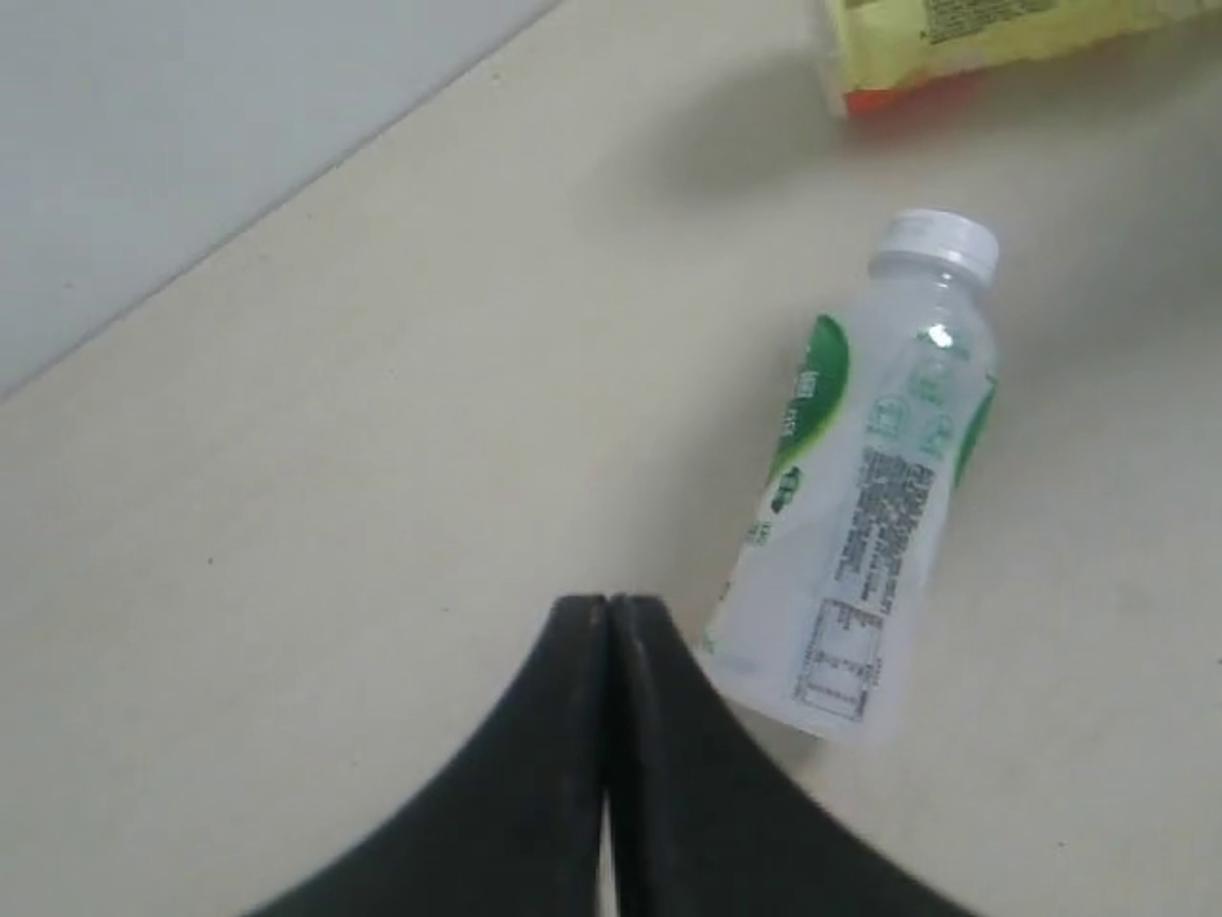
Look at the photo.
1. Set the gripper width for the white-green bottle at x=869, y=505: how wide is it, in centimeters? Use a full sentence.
The white-green bottle at x=869, y=505 measures 5.5 centimeters across.
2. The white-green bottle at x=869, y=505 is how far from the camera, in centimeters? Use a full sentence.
The white-green bottle at x=869, y=505 lies at roughly 28.7 centimeters from the camera.
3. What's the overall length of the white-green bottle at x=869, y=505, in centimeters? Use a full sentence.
The estimated length of the white-green bottle at x=869, y=505 is 17.4 centimeters.
